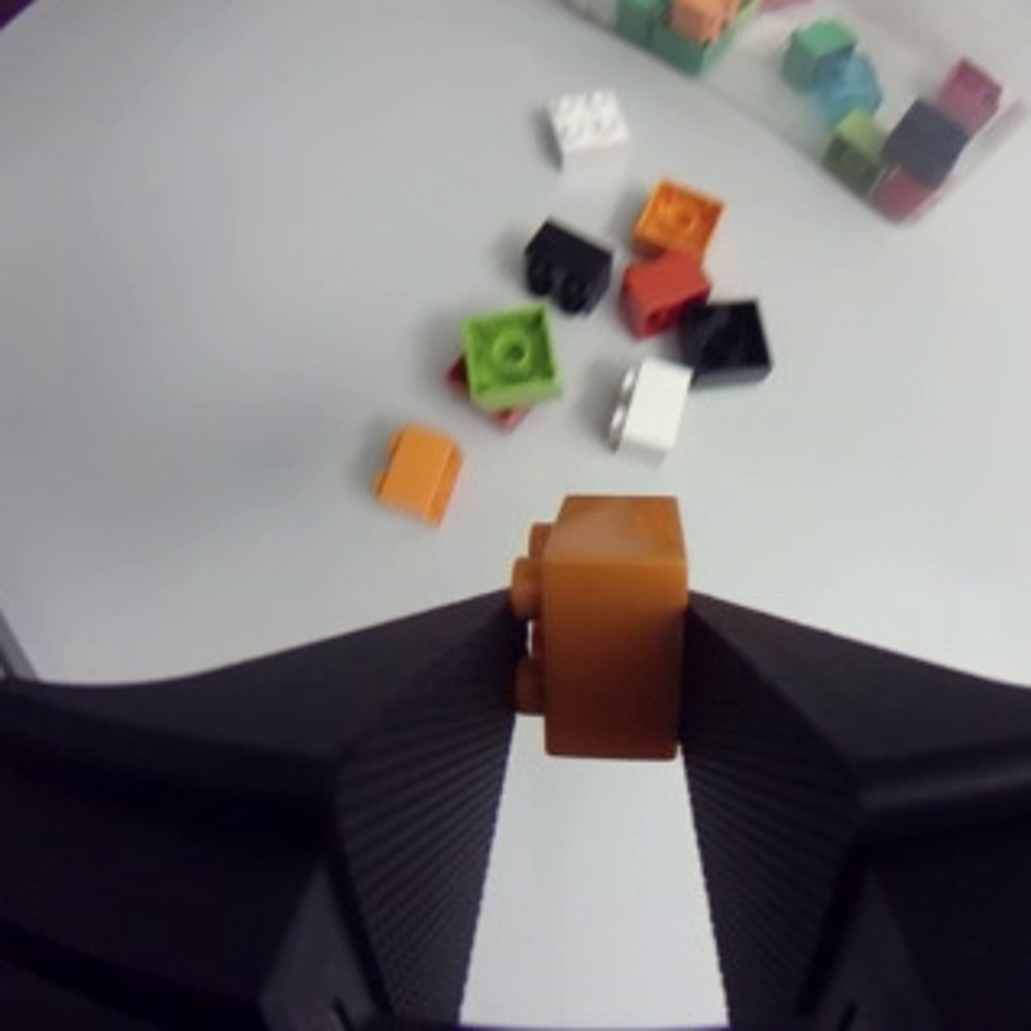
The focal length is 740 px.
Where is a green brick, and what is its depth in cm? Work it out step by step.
Position in the image: (510, 355)
Endpoints: (468, 366), (554, 351)
Apparent size = sqrt((554 - 468)^2 + (366 - 351)^2) = 87 px
Physical size: about 3.3 cm
Distance = focal length * physical size / apparent size = 740 * 3.3 / 87 = 28.1 cm
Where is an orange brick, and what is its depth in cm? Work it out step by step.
Position in the image: (416, 484)
Endpoints: (405, 510), (433, 434)
Apparent size = sqrt((433 - 405)^2 + (510 - 434)^2) = 81 px
Physical size: about 3.0 cm
Distance = focal length * physical size / apparent size = 740 * 3.0 / 81 = 27.4 cm
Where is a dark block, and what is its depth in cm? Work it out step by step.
Position in the image: (565, 264)
Endpoints: (530, 247), (605, 293)
Apparent size = sqrt((605 - 530)^2 + (293 - 247)^2) = 88 px
Physical size: about 3.5 cm
Distance = focal length * physical size / apparent size = 740 * 3.5 / 88 = 29.4 cm
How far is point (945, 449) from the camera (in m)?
0.308
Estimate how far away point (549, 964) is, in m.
0.234
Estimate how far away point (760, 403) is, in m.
0.310
